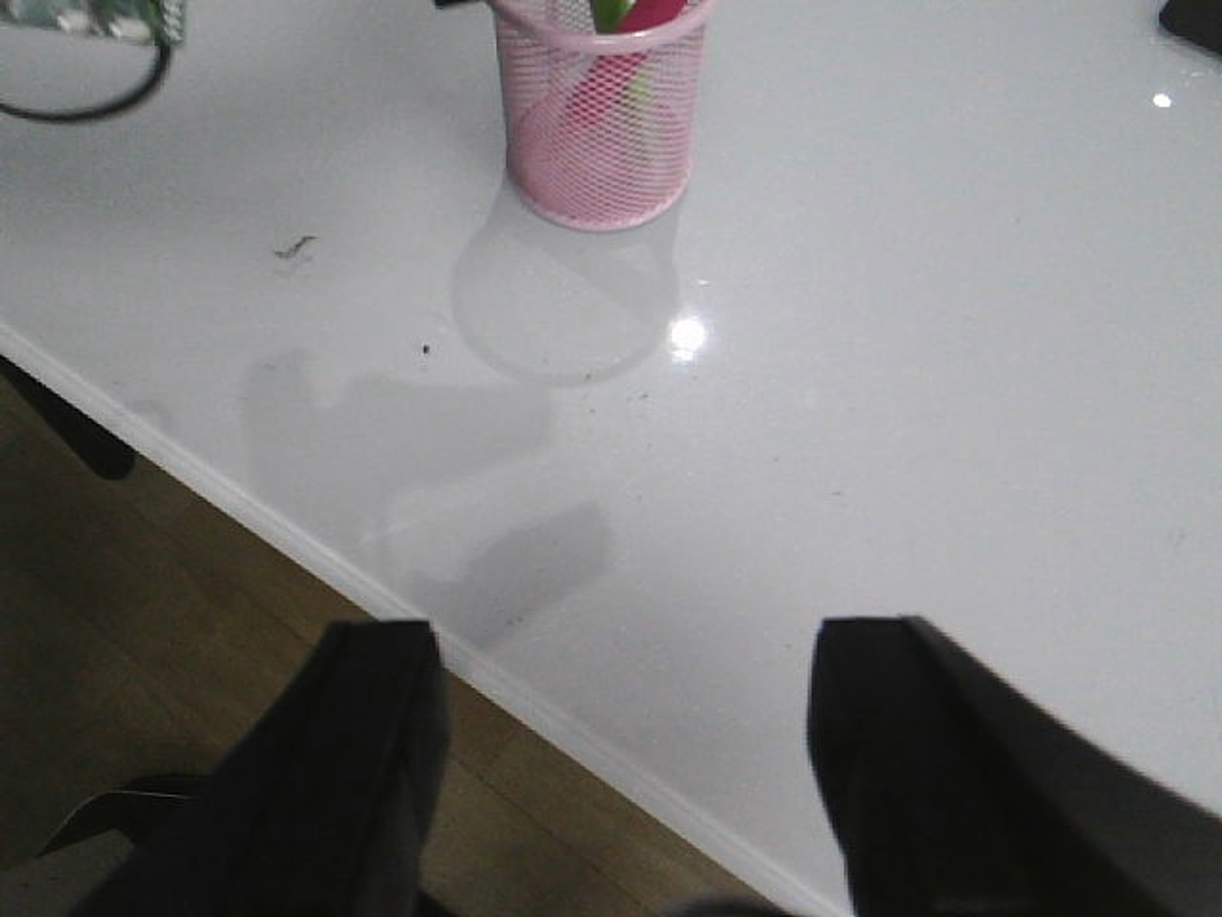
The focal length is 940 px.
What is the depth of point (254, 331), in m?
0.372
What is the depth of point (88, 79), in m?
0.432
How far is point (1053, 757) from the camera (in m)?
0.081
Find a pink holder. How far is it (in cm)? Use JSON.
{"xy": [600, 106], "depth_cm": 33.8}
